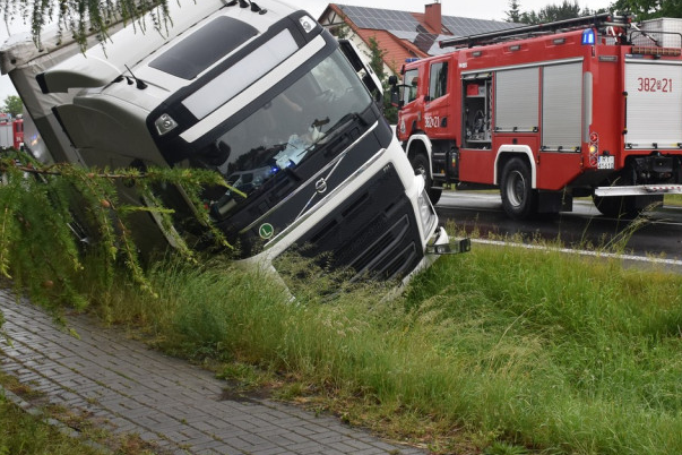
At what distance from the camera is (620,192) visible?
15563 millimetres

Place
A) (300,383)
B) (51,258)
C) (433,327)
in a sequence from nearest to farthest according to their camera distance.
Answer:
1. (51,258)
2. (300,383)
3. (433,327)

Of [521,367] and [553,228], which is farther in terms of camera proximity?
[553,228]

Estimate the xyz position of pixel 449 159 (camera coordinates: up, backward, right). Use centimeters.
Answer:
(135, -1889, 214)

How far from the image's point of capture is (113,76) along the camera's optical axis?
25.0 ft

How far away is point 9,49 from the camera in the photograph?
8711 millimetres

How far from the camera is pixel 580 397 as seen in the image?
19.6 feet

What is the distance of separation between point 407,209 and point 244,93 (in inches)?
75.4

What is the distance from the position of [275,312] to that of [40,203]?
398cm

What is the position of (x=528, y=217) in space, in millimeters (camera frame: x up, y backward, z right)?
(165, -16696, 3288)

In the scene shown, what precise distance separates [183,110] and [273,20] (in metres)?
1.33

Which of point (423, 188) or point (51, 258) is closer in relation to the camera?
point (51, 258)

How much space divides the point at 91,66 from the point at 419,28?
52810 mm

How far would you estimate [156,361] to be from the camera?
676 cm

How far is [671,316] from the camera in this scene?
319 inches

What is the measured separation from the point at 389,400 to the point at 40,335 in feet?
10.4

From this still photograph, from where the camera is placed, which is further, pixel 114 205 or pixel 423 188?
pixel 423 188

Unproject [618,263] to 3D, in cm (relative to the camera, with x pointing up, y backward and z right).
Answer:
(-36, -950, 278)

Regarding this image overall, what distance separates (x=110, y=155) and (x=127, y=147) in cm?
30

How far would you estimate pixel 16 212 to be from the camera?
3075mm

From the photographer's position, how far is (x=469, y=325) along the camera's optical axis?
7.93 metres

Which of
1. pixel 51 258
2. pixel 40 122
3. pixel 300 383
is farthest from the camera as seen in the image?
pixel 40 122

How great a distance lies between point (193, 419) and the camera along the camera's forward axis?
213 inches
